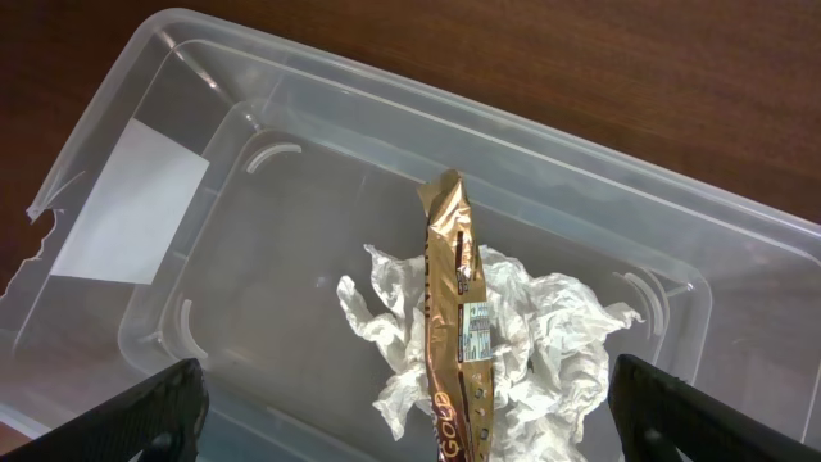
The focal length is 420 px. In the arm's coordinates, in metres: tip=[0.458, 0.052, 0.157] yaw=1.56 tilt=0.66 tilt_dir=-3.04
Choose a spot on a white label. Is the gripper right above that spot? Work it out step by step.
White label: pixel (477, 352)
Spot straight below the gripper: (429, 346)
Offset right in the picture ≈ 0.024 m
Offset up in the picture ≈ -0.004 m
Picture right, in the arm's axes = (cos(yaw), sin(yaw)) = (cos(1.56), sin(1.56)) = (0.011, 1.000)
Picture up, in the arm's axes = (-sin(yaw), cos(yaw)) = (-1.000, 0.011)
Move = offset right * picture right + offset up * picture up = 0.024 * (0.011, 1.000) + (-0.004) * (-1.000, 0.011) = (0.004, 0.024) m
Target = tip + move = (0.458, 0.052) + (0.004, 0.024) = (0.462, 0.076) m
Length of the move = sqrt(0.004^2 + 0.024^2) = 0.024 m
Lined up (within 0.02 m)? 0.024 >= 0.02, so no
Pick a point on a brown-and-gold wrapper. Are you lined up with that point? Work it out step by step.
Brown-and-gold wrapper: pixel (457, 322)
Spot straight below the gripper: (429, 346)
Offset right in the picture ≈ 0.014 m
Offset up in the picture ≈ 0.011 m
Picture right, in the arm's axes = (cos(yaw), sin(yaw)) = (cos(1.56), sin(1.56)) = (0.011, 1.000)
Picture up, in the arm's axes = (-sin(yaw), cos(yaw)) = (-1.000, 0.011)
Move = offset right * picture right + offset up * picture up = 0.014 * (0.011, 1.000) + 0.011 * (-1.000, 0.011) = (-0.011, 0.014) m
Target = tip + move = (0.458, 0.052) + (-0.011, 0.014) = (0.447, 0.066) m
Length of the move = sqrt((-0.011)^2 + 0.014^2) = 0.018 m
Lined up (within 0.02 m)? 0.018 < 0.02, so yes
